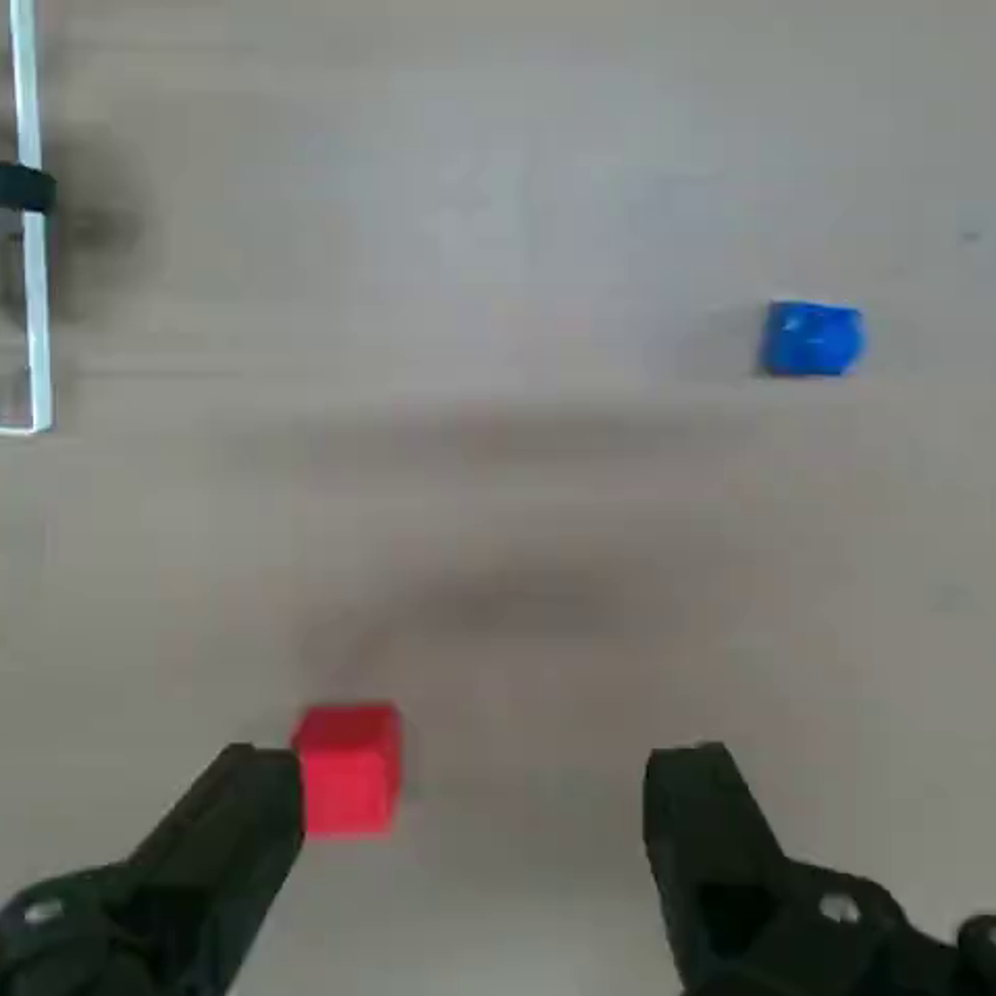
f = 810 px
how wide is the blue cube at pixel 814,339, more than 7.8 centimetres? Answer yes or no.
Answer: no
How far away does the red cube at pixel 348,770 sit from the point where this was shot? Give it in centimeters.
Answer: 39.1 centimetres
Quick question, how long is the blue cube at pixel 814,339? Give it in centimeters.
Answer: 5.0 centimetres
